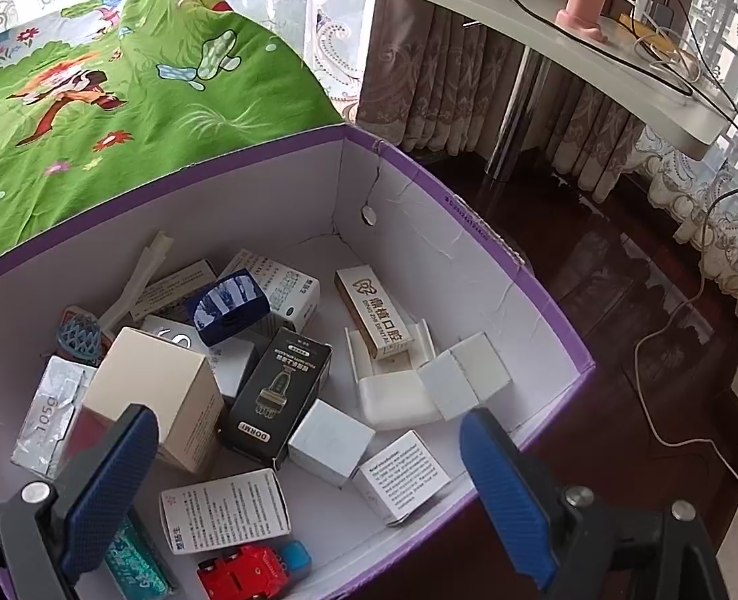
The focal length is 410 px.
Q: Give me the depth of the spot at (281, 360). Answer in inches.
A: Its depth is about 10.0 in.
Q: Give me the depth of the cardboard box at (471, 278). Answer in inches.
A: Its depth is about 10.4 in.
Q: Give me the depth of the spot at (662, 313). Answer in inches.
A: Its depth is about 49.4 in.
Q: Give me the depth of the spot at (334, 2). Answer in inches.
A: Its depth is about 31.1 in.
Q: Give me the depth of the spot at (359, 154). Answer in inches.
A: Its depth is about 11.7 in.
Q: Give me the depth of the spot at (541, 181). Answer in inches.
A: Its depth is about 60.6 in.
